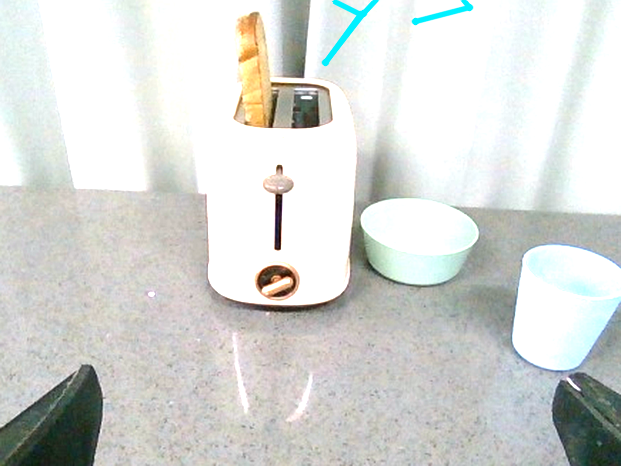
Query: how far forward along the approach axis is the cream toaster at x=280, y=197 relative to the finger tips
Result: 0.347 m.
